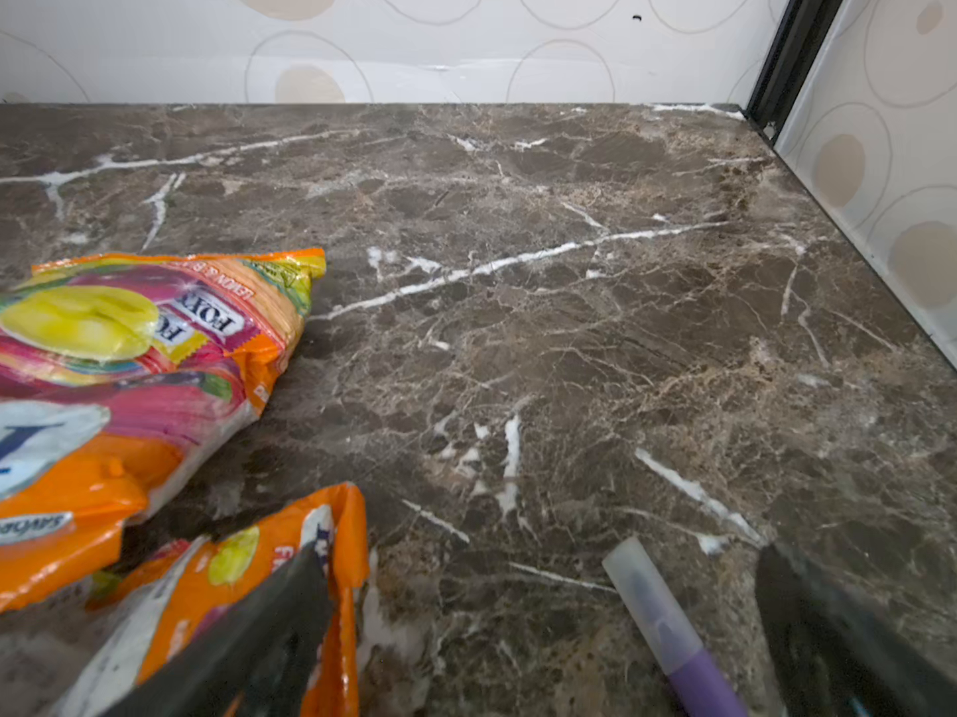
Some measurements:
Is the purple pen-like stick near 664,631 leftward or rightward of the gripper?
Right

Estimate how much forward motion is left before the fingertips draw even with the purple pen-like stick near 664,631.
2 cm

